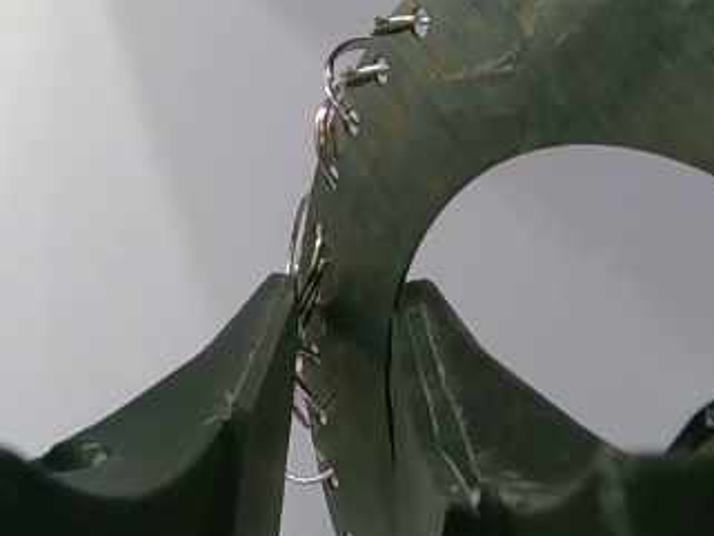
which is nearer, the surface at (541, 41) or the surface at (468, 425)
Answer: The surface at (468, 425)
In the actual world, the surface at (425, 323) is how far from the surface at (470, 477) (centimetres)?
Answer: 4.8 cm
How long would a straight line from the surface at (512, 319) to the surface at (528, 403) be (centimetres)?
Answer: 70.4 cm
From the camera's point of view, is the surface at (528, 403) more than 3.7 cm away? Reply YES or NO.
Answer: YES
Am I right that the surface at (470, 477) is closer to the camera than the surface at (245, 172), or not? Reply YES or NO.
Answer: YES
